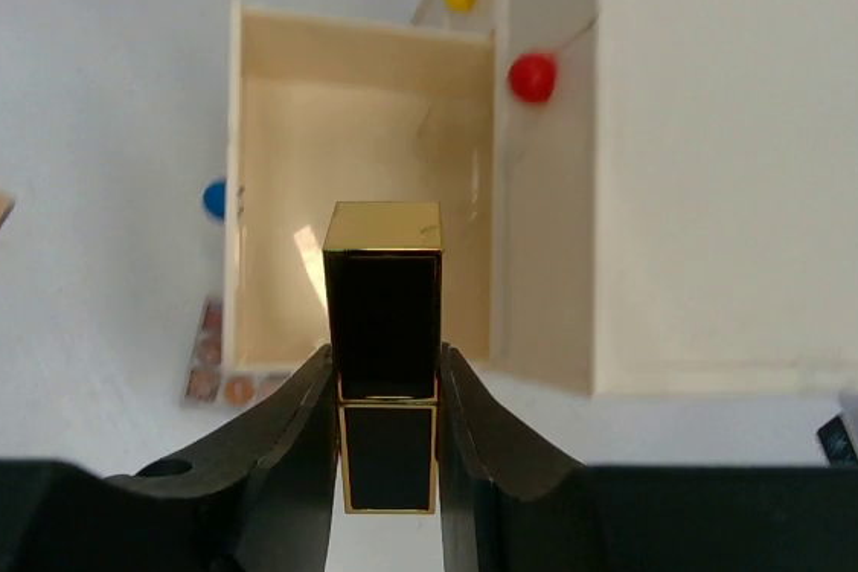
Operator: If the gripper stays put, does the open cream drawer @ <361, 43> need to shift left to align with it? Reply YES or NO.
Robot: NO
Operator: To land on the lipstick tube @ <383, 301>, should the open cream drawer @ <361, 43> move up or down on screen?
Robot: down
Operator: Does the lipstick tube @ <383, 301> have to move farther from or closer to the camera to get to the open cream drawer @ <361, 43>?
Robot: farther
